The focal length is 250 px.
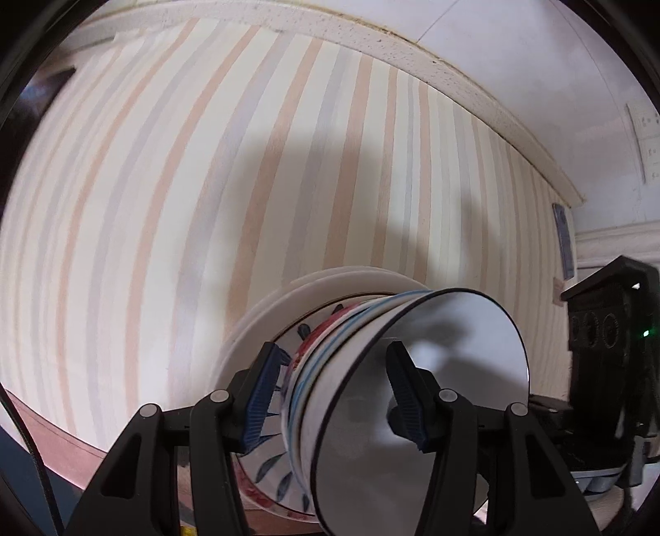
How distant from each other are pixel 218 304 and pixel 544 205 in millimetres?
480

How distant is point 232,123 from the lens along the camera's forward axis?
0.146m

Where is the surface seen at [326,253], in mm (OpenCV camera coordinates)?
(-4, -18, 167)

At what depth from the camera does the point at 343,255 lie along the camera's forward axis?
17.2 centimetres

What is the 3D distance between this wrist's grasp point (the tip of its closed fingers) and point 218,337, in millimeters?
70

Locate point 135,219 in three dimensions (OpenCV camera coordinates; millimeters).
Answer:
(-127, -40, 123)

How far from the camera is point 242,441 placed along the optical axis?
6.3 cm

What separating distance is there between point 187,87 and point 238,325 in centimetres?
19.0

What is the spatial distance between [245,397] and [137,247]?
0.394 ft

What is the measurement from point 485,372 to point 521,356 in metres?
0.023

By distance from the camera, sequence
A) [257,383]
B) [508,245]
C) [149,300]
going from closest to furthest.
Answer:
[257,383] < [149,300] < [508,245]

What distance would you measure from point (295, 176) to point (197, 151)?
72mm

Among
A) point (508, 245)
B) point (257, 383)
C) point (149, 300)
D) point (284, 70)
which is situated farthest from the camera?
point (508, 245)

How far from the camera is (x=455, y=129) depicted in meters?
0.225

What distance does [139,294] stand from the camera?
0.407 feet

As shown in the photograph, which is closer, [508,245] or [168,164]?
[168,164]

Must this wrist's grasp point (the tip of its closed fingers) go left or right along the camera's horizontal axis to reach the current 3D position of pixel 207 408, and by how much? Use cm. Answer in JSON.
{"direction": "left", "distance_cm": 4.0}

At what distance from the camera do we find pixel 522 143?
0.898 feet

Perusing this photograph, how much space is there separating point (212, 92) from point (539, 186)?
1.565 ft

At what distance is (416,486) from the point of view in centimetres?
10.1

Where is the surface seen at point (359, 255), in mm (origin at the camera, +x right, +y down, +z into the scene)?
(18, -18, 176)

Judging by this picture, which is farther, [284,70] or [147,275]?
[284,70]

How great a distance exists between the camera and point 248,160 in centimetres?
15.1

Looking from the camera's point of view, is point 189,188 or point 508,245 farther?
point 508,245

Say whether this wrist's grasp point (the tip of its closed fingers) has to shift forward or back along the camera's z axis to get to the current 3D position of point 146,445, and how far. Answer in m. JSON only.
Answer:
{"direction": "back", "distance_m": 0.084}

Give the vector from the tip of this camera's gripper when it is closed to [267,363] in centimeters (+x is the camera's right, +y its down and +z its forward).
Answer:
(-2.7, -0.1, -3.2)

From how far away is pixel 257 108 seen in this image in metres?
0.153
